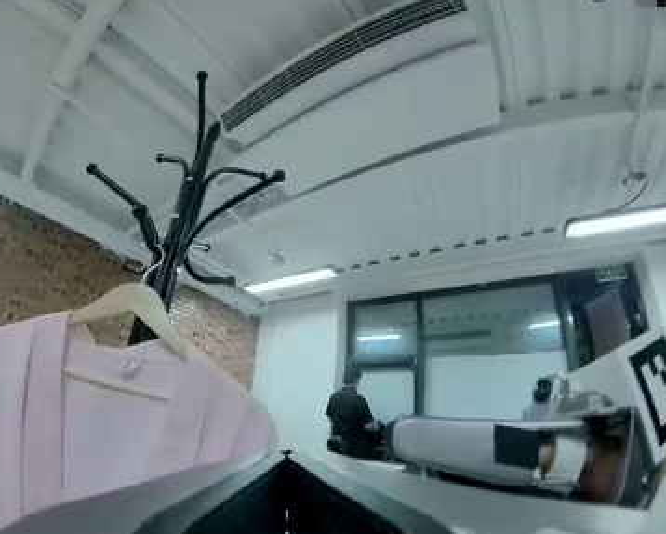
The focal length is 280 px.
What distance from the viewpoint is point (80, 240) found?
210.6 centimetres

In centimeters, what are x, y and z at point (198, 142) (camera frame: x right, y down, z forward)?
(-26.2, -26.1, 52.0)

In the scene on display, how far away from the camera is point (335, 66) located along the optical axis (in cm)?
123.7

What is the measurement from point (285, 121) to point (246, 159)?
353 mm

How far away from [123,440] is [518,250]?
11.385 feet

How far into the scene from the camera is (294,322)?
12.685 ft

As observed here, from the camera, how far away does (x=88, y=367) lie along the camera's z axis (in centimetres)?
27.0

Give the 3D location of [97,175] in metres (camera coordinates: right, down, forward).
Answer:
(-0.423, -0.189, 0.415)

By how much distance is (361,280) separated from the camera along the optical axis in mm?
3560

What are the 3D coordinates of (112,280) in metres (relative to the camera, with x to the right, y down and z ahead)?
(-2.189, 0.057, 2.323)

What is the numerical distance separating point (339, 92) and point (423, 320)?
269.1cm

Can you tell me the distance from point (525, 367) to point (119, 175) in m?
4.412

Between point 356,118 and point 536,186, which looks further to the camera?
point 536,186

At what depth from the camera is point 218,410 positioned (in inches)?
11.83

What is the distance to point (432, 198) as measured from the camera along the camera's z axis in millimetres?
2471

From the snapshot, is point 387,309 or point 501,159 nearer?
point 501,159

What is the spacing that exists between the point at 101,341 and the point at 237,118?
7.615 feet

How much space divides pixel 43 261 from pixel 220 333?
2.228 meters

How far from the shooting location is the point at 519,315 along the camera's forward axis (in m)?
2.912

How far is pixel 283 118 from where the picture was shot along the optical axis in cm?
151.8

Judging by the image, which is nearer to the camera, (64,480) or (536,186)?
(64,480)

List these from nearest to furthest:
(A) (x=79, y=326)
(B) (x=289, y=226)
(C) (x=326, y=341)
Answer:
(A) (x=79, y=326)
(B) (x=289, y=226)
(C) (x=326, y=341)

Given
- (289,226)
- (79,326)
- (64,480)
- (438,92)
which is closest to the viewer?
(64,480)
